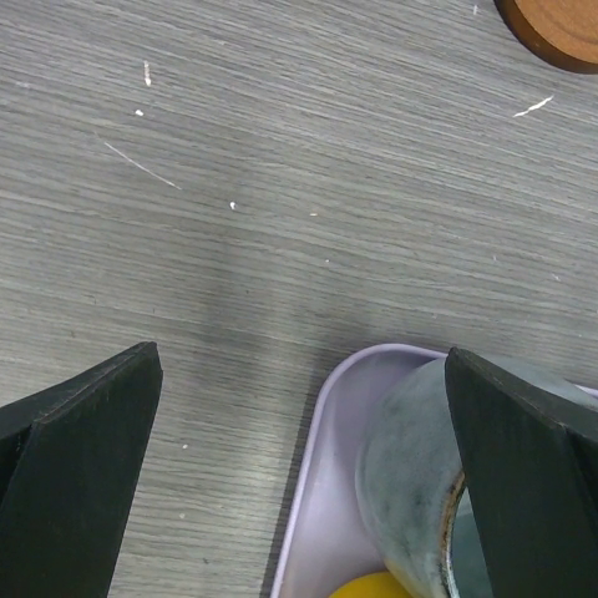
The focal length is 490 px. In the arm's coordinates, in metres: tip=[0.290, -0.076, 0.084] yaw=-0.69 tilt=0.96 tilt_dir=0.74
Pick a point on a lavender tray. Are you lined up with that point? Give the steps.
Lavender tray: pixel (322, 523)
Spot straight below the gripper: (272, 348)
Offset right in the image ≈ 0.024 m
Offset up in the image ≈ -0.078 m
Image right, in the arm's axes = (cos(yaw), sin(yaw)) = (cos(-0.69), sin(-0.69)) = (0.771, -0.637)
Image up, in the arm's axes = (-sin(yaw), cos(yaw)) = (0.637, 0.771)
Move = offset right × image right + offset up × image up = 0.024 × (0.771, -0.637) + (-0.078) × (0.637, 0.771) = (-0.031, -0.075) m
Target = tip + move = (0.290, -0.076) + (-0.031, -0.075) = (0.259, -0.151) m
Length of the move = √((-0.031)² + (-0.075)²) = 0.081 m
Lined up (within 0.02 m)? 0.081 ≥ 0.02, so no
